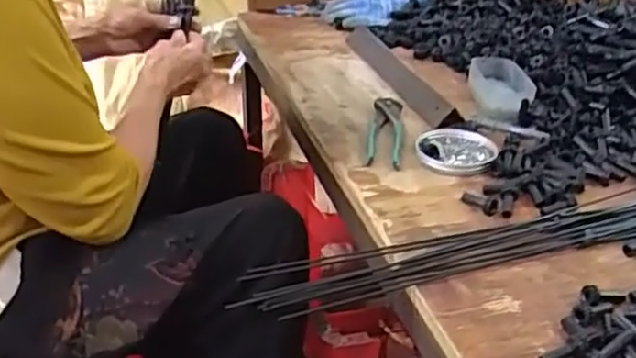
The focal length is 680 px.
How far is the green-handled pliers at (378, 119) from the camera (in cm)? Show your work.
Edges: (379, 97), (371, 165)
Physical span parallel to the image plane ≈ 8.1 cm
Span in the image = √((379 - 371)² + (165 - 97)²) = 68 px
Distance from the camera = focal length · physical span / span in the image = 680 · 8.1 / 68 = 81.0 cm
